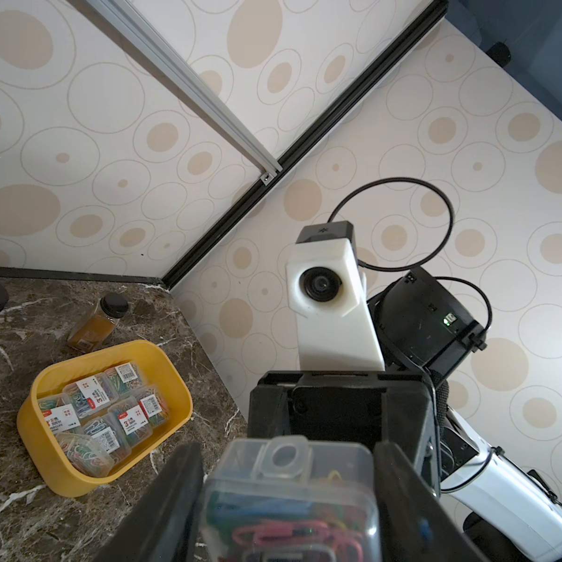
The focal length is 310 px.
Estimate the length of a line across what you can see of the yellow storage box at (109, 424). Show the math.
True size ~ 17.1 cm
Endpoints: (72, 359), (133, 465)
Size in the image = sqrt((133 - 72)**2 + (465 - 359)**2) = 122 px
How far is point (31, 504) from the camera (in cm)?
36.9
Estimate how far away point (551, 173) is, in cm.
65.0
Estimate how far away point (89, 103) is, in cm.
44.6
